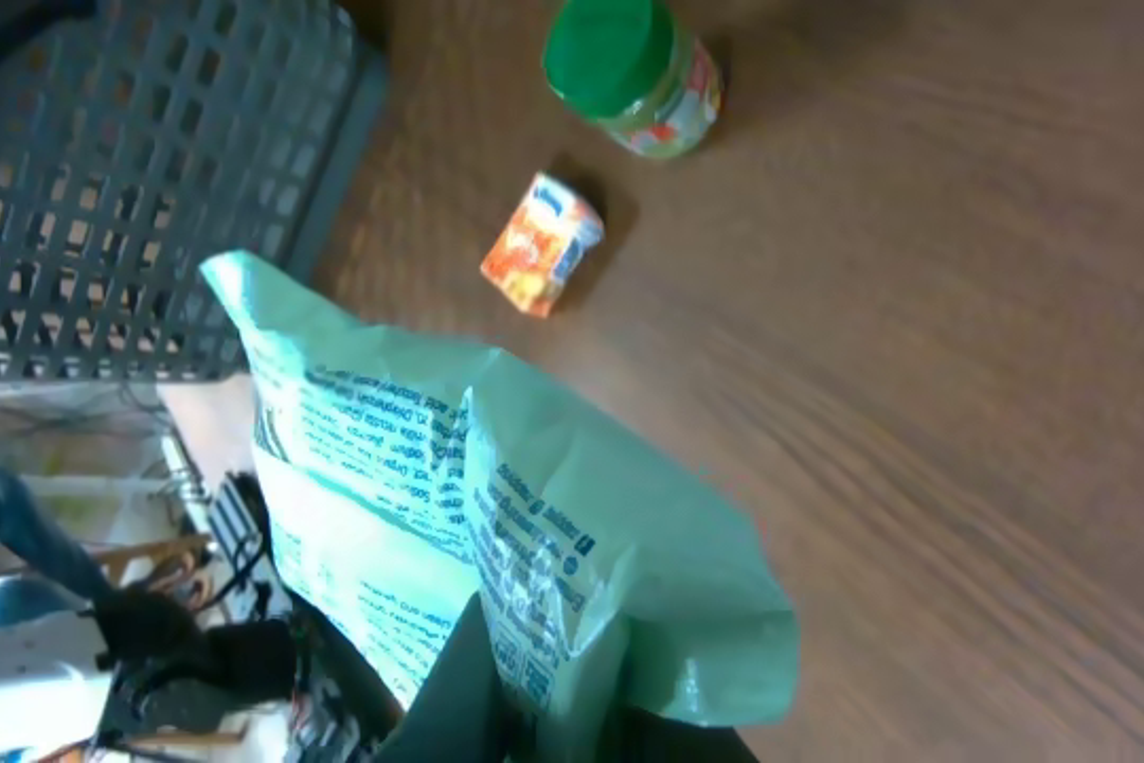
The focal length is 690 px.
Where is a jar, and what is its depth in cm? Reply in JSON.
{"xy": [628, 66], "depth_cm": 33.0}
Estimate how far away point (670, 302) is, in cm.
39.5
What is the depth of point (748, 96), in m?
0.381
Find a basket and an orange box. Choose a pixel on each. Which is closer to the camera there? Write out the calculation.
Basket: pixel (121, 193), depth ≈ 48.4 cm
Orange box: pixel (545, 238), depth ≈ 42.5 cm
Depths: 42.5 < 48.4
Answer: orange box
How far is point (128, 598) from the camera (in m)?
0.452
